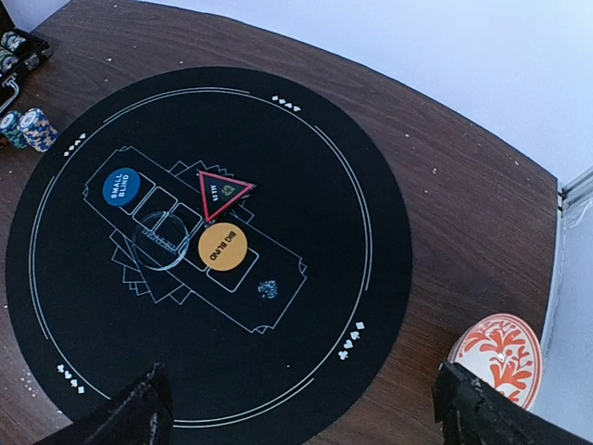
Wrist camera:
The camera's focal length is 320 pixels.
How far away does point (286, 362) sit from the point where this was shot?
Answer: 266 mm.
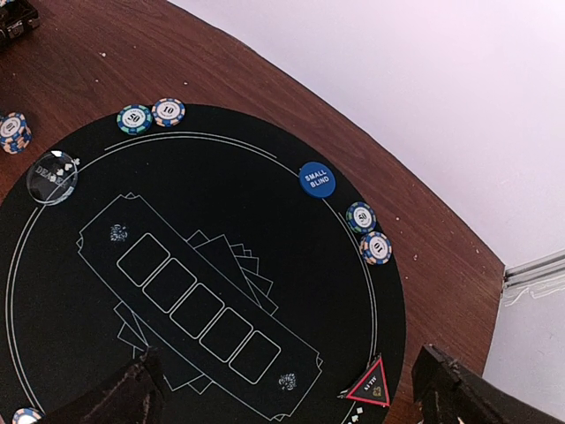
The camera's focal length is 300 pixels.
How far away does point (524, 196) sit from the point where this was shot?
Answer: 365 mm.
